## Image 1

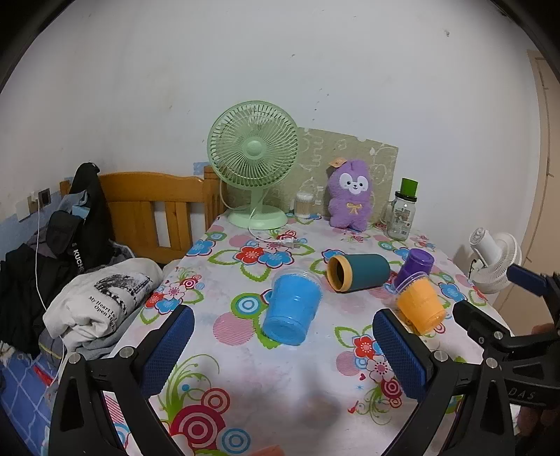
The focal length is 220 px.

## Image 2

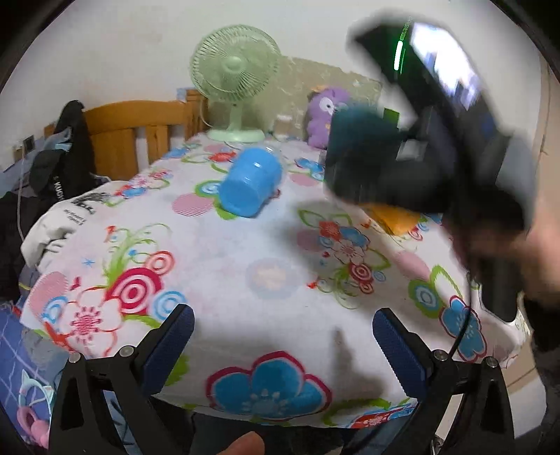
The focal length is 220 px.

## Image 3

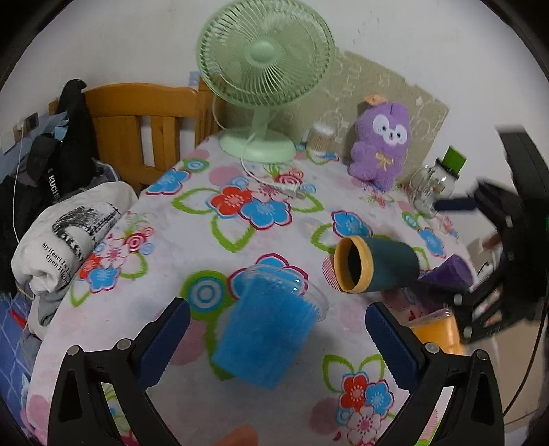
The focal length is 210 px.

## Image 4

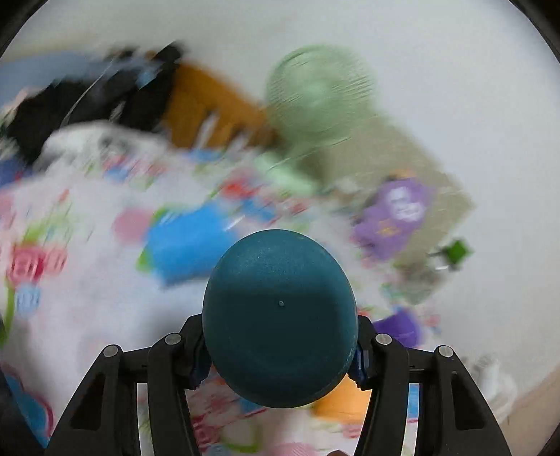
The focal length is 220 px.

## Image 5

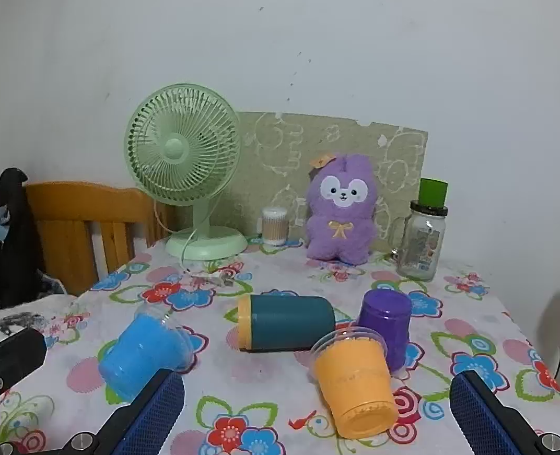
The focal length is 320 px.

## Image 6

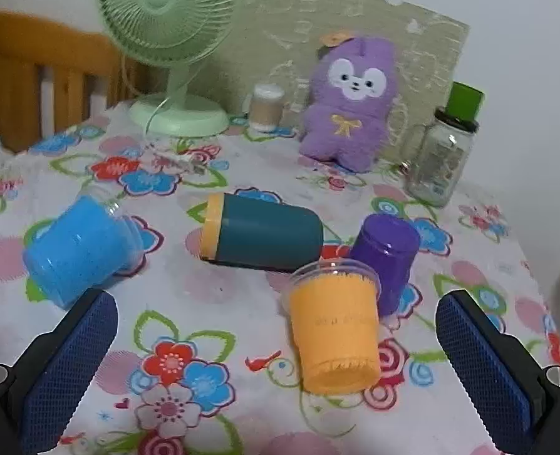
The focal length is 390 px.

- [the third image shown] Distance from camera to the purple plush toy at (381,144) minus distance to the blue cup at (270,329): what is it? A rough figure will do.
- 25 centimeters
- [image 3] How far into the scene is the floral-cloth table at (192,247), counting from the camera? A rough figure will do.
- 23 centimeters
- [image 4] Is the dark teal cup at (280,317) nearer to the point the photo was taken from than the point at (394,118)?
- yep
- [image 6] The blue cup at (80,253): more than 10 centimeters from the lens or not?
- yep
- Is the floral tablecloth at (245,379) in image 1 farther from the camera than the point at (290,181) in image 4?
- nope
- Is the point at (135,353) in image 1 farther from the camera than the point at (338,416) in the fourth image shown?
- nope
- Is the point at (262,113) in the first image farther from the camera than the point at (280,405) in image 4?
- yep
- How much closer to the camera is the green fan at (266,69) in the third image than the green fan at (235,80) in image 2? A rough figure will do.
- 15 centimeters
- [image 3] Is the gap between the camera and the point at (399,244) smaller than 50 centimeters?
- yep
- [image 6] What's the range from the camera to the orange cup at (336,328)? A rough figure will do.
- 24 centimeters
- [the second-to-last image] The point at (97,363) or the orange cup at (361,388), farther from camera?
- the point at (97,363)
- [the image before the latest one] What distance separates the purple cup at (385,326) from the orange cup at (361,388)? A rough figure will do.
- 9 centimeters
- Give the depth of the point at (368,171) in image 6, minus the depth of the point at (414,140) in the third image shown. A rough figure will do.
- 18 centimeters
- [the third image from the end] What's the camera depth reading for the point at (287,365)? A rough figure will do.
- 7 centimeters
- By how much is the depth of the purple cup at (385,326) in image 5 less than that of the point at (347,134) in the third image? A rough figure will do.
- 18 centimeters
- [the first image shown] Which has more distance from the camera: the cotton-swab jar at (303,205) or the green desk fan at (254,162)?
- the cotton-swab jar
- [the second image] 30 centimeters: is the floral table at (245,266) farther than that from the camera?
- nope
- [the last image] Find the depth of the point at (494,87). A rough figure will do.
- 57 centimeters
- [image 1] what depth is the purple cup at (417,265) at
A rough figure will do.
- 32 centimeters
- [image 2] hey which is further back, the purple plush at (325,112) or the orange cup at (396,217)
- the purple plush
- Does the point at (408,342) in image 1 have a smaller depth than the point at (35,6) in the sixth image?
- yep
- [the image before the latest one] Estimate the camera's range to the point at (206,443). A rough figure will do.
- 22 centimeters
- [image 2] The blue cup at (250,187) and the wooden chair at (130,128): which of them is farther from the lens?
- the wooden chair
